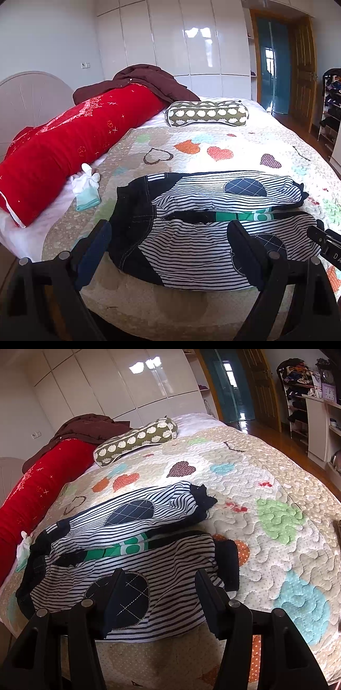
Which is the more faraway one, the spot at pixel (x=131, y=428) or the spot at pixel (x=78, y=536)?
The spot at pixel (x=131, y=428)

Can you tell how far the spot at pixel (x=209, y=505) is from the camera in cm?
23.1 centimeters

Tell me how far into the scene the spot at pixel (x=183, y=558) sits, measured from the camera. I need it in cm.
17.9 centimeters

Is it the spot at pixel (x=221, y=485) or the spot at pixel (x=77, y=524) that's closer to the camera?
The spot at pixel (x=221, y=485)

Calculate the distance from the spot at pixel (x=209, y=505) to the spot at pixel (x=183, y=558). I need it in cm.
9.3 centimeters

